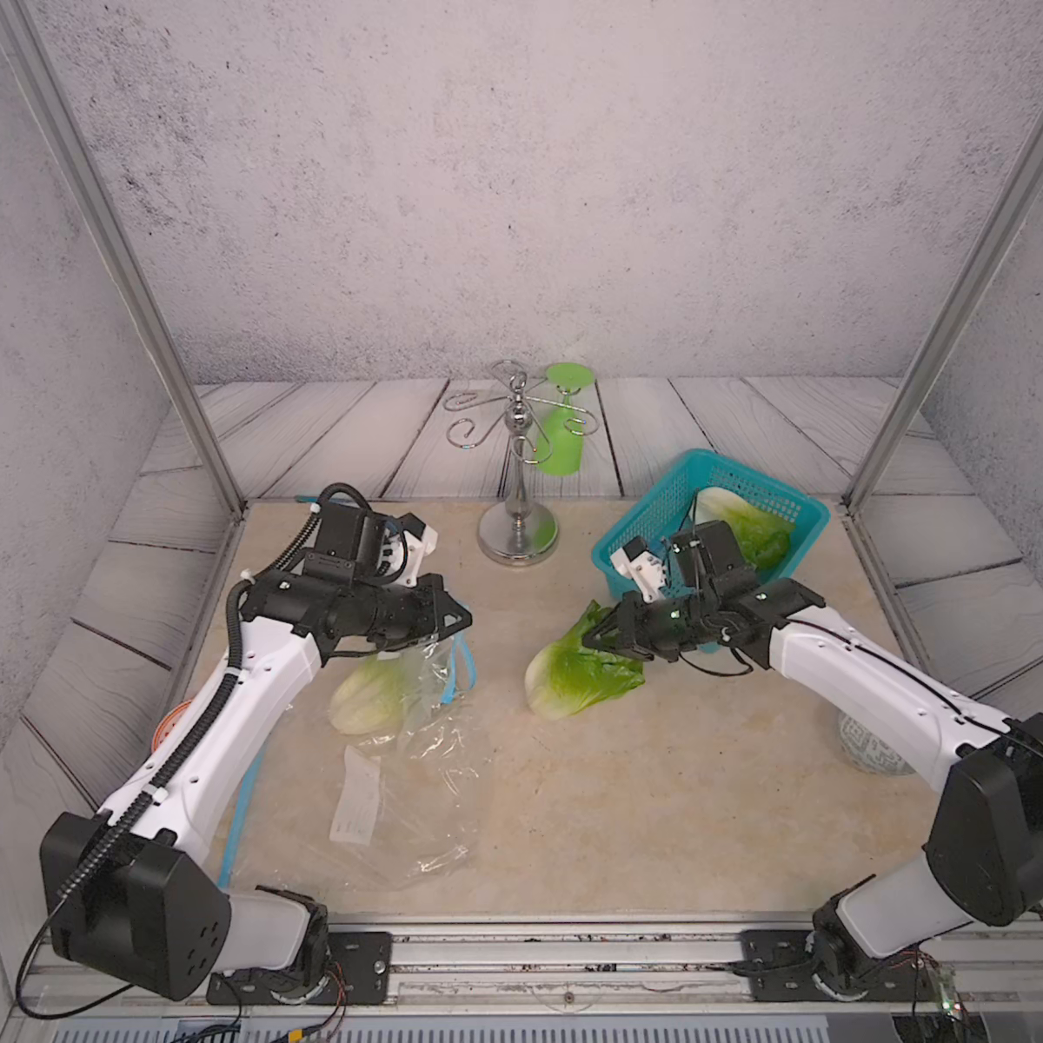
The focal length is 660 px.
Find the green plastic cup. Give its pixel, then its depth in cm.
(560, 438), 108.3 cm
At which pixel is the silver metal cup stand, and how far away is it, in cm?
(524, 426), 97.6 cm
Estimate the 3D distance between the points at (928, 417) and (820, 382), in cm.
17.8
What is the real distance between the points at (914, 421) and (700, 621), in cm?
69.0
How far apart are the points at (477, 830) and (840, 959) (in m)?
0.424
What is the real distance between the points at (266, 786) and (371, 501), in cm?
56.5
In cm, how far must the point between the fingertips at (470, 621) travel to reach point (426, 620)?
10.4
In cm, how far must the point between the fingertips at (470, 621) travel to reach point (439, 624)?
11.0
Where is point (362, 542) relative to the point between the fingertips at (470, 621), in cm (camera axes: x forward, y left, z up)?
-15.1, 9.4, 9.1
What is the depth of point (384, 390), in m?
1.095
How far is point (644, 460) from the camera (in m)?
1.208
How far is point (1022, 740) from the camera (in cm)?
45.2
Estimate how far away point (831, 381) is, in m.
1.085
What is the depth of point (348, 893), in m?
0.805
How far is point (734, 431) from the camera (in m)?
1.168
